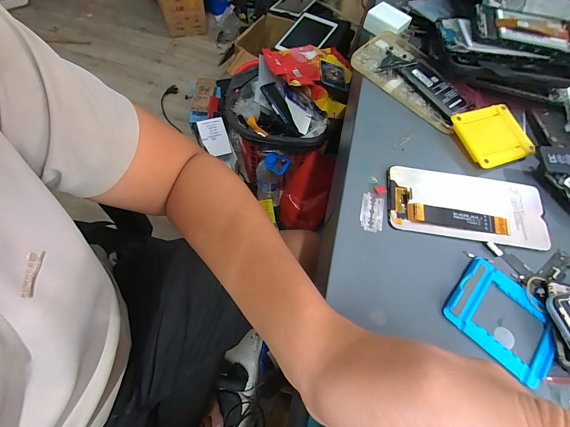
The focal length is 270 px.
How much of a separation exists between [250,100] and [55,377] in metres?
0.771

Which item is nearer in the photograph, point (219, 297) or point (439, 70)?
point (439, 70)

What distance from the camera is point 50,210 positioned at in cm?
20.3

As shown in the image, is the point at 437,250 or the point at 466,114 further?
the point at 466,114

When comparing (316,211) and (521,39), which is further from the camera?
(316,211)

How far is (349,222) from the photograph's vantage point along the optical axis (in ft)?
0.855

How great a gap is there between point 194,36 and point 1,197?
5.188ft

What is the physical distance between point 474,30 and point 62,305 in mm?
509

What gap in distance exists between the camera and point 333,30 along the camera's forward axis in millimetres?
1074

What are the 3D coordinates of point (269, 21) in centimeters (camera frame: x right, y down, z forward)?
(-7.0, -86.1, 121.7)

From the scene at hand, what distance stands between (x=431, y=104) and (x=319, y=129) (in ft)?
1.474

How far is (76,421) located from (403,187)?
408mm

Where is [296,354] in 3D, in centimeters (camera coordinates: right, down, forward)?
(0.7, 7.9, 15.2)

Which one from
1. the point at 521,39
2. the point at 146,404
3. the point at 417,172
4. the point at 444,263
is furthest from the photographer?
the point at 146,404

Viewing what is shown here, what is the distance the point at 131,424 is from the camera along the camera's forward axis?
1.217 feet

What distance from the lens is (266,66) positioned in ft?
2.790

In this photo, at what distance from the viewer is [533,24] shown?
1.058ft

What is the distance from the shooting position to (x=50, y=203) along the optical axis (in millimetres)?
202

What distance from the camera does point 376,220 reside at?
26.3cm

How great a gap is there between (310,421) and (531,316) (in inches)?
8.24

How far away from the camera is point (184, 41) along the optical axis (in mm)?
1413

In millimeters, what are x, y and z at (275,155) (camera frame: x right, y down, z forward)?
(-27, -169, 792)

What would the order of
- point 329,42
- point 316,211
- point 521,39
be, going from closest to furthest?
point 521,39 → point 316,211 → point 329,42
